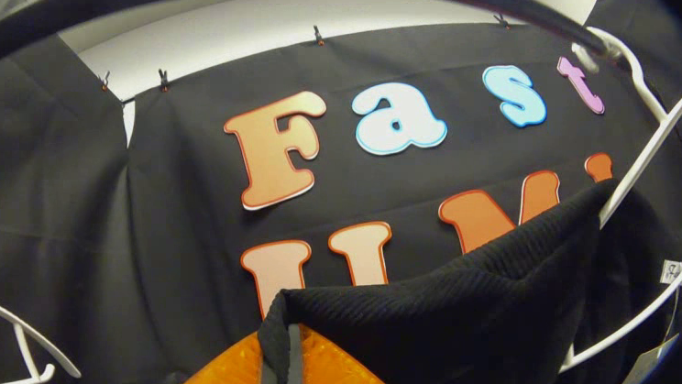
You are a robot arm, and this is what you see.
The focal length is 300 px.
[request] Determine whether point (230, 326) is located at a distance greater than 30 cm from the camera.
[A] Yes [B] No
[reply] [A] Yes
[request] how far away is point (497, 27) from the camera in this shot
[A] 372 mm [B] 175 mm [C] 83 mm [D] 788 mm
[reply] [D] 788 mm
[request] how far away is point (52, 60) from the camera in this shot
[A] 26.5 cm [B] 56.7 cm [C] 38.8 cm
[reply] [C] 38.8 cm
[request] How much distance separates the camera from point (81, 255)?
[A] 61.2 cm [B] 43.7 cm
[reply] [B] 43.7 cm
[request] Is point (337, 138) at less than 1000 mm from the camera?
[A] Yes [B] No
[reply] [A] Yes
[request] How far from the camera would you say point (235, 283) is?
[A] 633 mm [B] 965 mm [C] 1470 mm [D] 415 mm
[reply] [A] 633 mm
